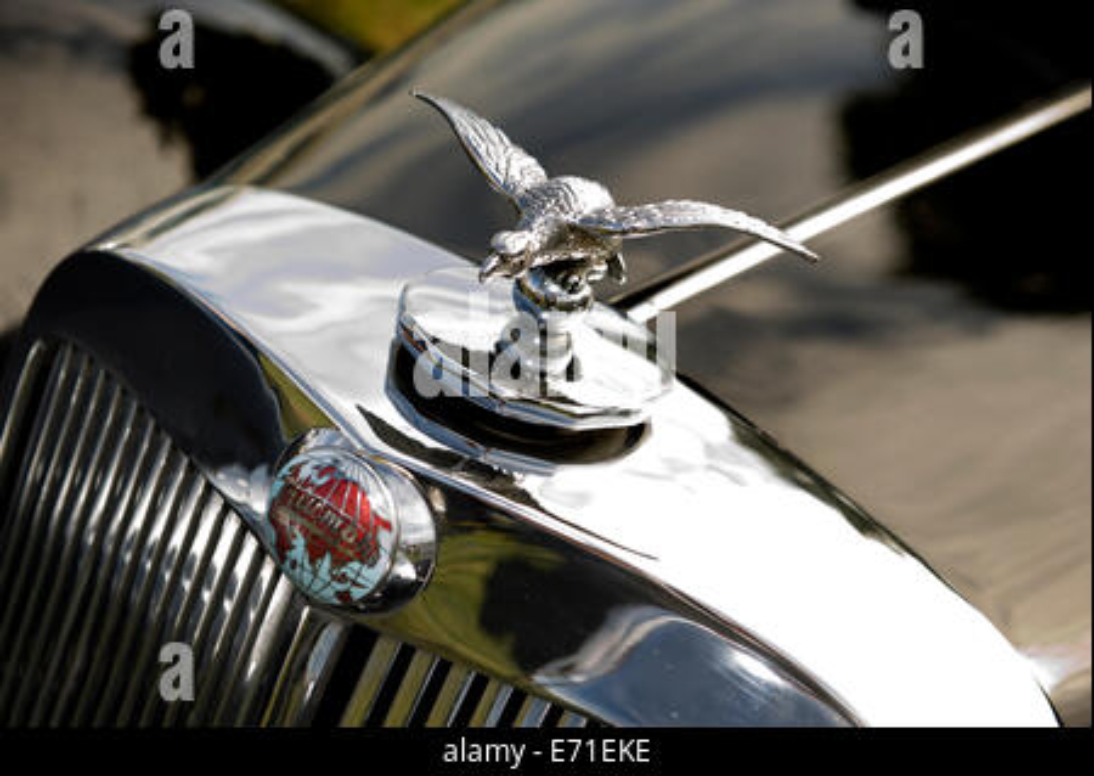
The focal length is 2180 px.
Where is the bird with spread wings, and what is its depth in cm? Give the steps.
Location: (574, 205)
Endpoints: (414, 93), (813, 259)
Size in pixels = sqrt((813 - 414)^2 + (259 - 93)^2) = 432 px
Actual size ≈ 14.6 cm
Distance = focal length * actual size / size in pixels = 2180 * 14.6 / 432 = 73.7 cm
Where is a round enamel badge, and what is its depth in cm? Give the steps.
Location: (331, 526)
Endpoints: (312, 451), (353, 604)
Size in pixels = sqrt((353 - 312)^2 + (604 - 451)^2) = 158 px
Actual size ≈ 5.5 cm
Distance = focal length * actual size / size in pixels = 2180 * 5.5 / 158 = 75.9 cm
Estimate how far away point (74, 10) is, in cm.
105.3
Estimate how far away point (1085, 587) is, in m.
0.83
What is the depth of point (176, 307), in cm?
83.7
